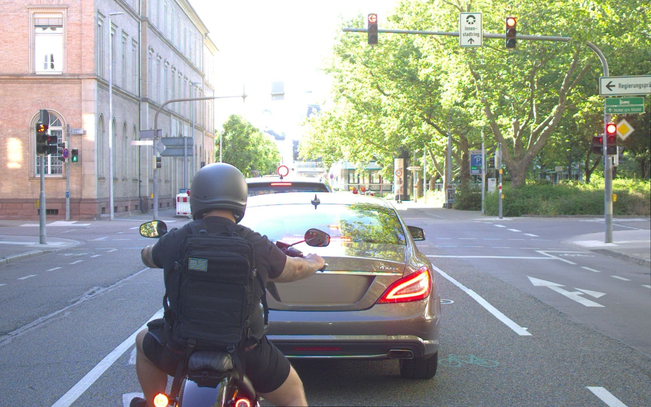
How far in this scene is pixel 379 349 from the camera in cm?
786

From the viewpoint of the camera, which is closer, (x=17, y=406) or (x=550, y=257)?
(x=17, y=406)

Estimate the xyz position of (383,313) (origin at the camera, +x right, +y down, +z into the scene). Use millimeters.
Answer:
(409, 770, 7920)

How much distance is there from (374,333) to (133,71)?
48709 mm

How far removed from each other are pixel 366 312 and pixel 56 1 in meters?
42.9

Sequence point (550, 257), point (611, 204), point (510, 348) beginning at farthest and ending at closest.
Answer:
point (611, 204)
point (550, 257)
point (510, 348)

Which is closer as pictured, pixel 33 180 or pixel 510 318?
pixel 510 318

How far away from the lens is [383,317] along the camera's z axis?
26.0 ft

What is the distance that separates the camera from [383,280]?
7876 millimetres

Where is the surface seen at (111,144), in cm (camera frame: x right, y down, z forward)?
(-927, -237, 5075)

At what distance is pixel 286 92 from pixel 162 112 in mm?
13061

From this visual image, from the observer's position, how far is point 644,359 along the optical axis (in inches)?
408

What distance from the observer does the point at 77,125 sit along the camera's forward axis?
48324 millimetres

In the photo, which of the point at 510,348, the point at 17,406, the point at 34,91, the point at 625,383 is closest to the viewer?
the point at 17,406

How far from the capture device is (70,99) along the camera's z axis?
159 ft

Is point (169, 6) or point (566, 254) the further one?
point (169, 6)

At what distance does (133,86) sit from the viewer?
182ft

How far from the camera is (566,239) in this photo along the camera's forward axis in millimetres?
32773

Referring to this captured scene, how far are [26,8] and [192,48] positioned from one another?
28504 millimetres

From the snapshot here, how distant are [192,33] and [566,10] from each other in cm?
3328

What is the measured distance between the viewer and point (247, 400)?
16.0 ft

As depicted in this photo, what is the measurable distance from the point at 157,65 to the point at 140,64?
3.59 metres

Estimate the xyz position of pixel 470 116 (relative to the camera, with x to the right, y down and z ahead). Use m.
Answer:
(8.71, -4.86, 68.84)
